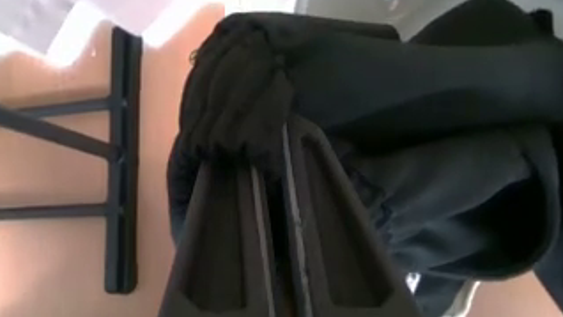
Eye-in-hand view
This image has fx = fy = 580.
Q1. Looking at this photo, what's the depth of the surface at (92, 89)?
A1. Approximately 92.4 centimeters

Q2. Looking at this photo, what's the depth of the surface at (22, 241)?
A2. Approximately 90.8 centimeters

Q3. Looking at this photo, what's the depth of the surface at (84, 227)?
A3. Approximately 88.1 centimeters

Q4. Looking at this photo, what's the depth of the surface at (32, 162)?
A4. Approximately 93.0 centimeters

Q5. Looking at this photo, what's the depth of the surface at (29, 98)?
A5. Approximately 95.7 centimeters

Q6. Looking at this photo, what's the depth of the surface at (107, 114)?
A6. Approximately 90.2 centimeters

